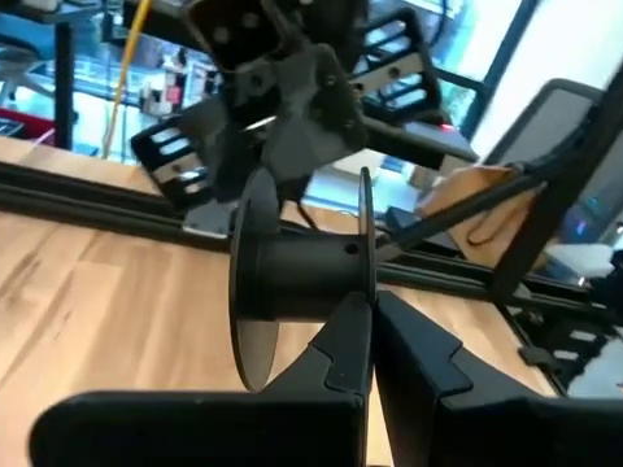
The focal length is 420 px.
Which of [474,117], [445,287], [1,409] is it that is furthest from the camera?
[474,117]

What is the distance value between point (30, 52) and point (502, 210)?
2.528 meters

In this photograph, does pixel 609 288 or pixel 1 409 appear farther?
pixel 609 288

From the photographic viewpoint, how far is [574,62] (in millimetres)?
2717

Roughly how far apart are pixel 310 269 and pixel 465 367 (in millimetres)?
62

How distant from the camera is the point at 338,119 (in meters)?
0.219

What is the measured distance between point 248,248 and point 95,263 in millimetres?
367

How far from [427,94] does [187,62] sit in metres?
2.929

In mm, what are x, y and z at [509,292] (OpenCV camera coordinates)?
(285, 85, 595)

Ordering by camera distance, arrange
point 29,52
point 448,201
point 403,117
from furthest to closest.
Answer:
point 29,52 → point 448,201 → point 403,117

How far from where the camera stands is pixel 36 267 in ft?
1.315

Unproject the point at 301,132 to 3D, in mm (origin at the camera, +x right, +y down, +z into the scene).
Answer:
(-4, -47, 196)

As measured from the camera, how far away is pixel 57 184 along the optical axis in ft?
1.620

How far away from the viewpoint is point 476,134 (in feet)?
11.055

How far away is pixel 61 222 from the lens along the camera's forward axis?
0.468 meters

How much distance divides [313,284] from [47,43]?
281.5 cm

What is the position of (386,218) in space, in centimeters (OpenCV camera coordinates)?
(12.5, -2.4, 69.7)

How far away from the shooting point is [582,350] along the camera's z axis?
0.662 meters

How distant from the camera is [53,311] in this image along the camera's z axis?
0.364 meters

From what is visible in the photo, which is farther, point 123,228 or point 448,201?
point 448,201

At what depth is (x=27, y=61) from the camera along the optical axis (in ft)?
7.662

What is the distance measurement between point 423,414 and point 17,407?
32.6cm

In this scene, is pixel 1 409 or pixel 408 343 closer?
pixel 408 343
